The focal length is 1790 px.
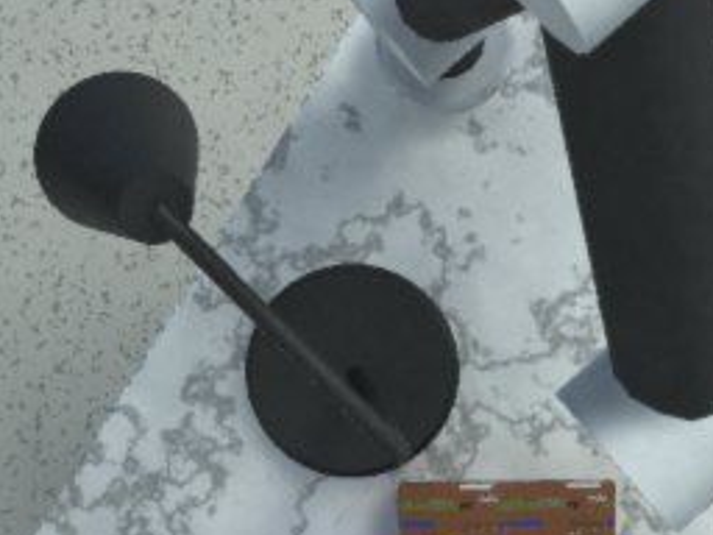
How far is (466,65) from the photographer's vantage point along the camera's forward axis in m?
1.103

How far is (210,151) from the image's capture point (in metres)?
2.051

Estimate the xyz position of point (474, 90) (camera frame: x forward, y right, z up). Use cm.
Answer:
(112.6, 7.4, 11.0)

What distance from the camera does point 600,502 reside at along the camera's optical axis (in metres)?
1.105

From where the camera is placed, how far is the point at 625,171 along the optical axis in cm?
51.6

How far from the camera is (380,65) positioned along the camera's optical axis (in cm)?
113.5

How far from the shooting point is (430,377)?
1137mm

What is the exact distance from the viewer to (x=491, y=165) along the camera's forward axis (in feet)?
3.799

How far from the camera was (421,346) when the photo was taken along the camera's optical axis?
1.138 m

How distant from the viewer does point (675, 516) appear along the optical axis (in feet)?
2.019
